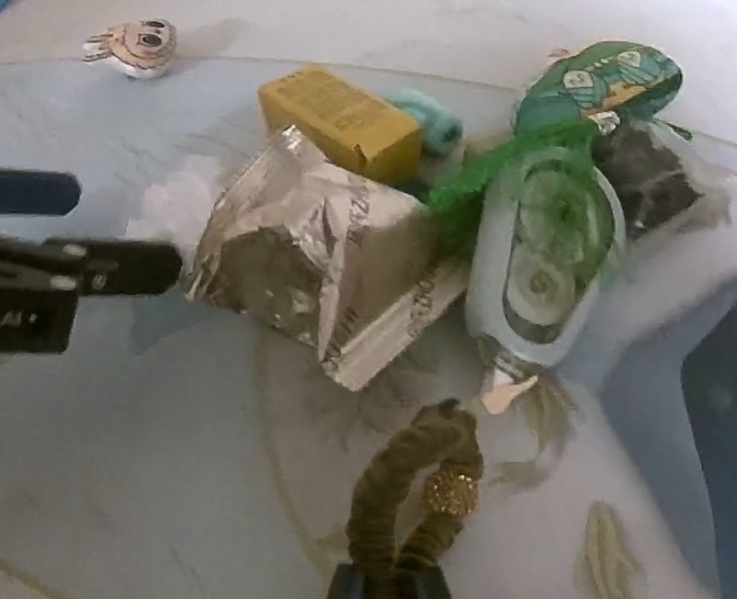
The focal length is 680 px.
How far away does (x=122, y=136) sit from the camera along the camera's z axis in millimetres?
342

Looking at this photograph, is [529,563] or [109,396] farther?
[109,396]

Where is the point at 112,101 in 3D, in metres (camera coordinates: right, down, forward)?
(-0.148, -0.120, 0.371)

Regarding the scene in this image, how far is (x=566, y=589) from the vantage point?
170 millimetres

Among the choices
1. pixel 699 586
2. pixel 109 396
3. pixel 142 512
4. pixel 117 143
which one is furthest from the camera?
pixel 117 143

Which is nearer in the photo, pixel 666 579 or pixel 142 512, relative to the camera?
pixel 666 579

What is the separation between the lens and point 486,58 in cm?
35.6

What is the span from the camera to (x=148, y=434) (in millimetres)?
216

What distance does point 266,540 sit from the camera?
0.617 ft

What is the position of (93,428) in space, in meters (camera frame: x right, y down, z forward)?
(-0.095, 0.042, 0.220)

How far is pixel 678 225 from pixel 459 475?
166 mm

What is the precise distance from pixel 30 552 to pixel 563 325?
0.187 meters

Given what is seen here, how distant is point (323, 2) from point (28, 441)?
0.332 metres

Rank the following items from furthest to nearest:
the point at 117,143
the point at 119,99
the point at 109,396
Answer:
the point at 119,99
the point at 117,143
the point at 109,396

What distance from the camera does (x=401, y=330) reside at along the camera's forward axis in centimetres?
20.7

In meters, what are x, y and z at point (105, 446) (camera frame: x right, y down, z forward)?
(-0.089, 0.047, 0.215)

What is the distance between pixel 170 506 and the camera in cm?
19.8

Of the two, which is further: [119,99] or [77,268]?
[119,99]

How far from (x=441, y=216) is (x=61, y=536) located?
0.164 m

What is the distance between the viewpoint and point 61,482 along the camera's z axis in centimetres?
20.7

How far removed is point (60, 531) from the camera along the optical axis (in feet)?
0.639

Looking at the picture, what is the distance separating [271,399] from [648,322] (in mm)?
133

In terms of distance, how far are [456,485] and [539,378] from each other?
0.247 feet
